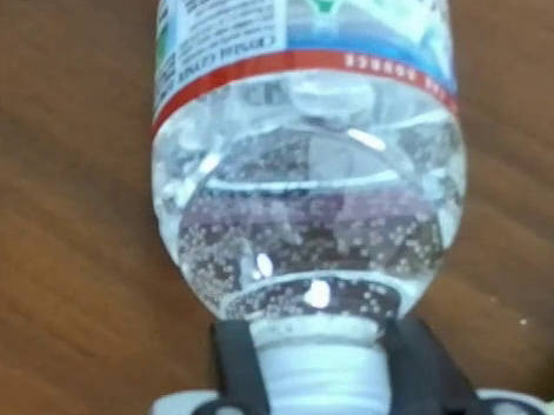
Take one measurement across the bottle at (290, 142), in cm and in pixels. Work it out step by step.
True span ≈ 5.9 cm
Endpoints: (154, 142), (461, 142)
Span in the image = 461 - 154 = 307 px
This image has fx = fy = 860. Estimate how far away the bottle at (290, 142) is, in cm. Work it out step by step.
Depth = focal length · true span / span in the image = 860 · 5.9 / 307 = 16.5 cm
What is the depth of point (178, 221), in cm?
16.8
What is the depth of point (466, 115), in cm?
23.2
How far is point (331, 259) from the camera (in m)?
0.157
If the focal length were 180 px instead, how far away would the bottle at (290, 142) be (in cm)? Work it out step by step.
Depth = focal length · true span / span in the image = 180 · 5.9 / 307 = 3.5 cm
